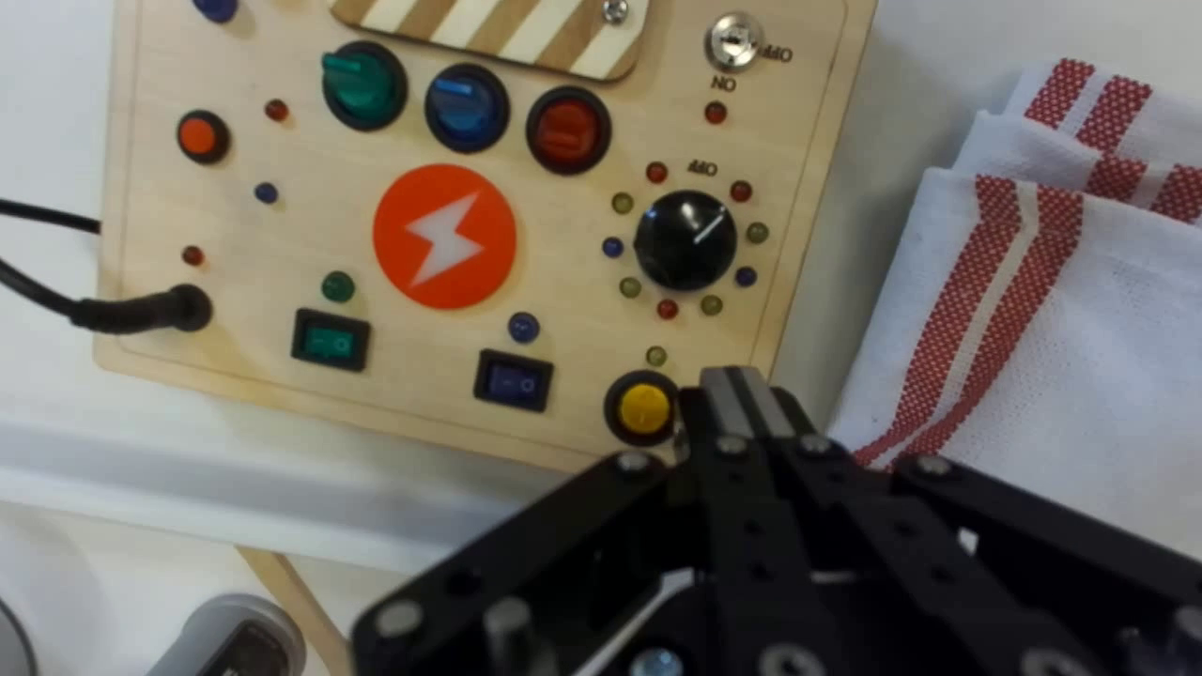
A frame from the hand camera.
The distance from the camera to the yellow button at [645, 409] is 195 millimetres.
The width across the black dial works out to 26 millimetres.
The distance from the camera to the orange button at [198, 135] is 186 millimetres.
